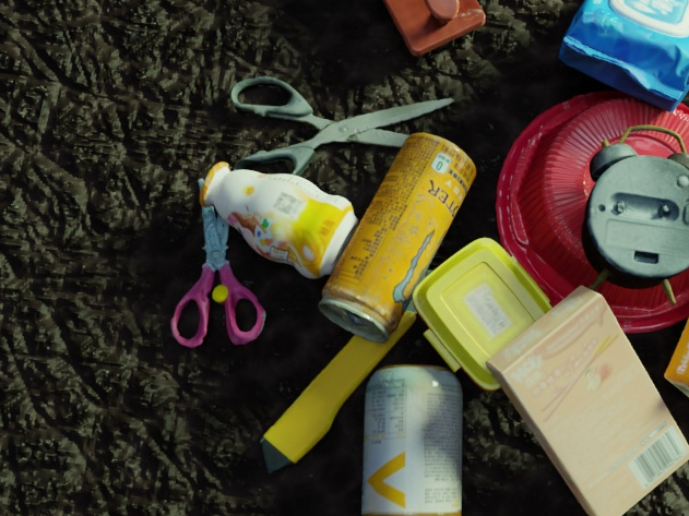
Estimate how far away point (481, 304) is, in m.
0.66
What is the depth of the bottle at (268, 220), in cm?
71.5
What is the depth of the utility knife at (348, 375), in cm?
72.2
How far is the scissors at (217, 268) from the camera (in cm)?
73.4
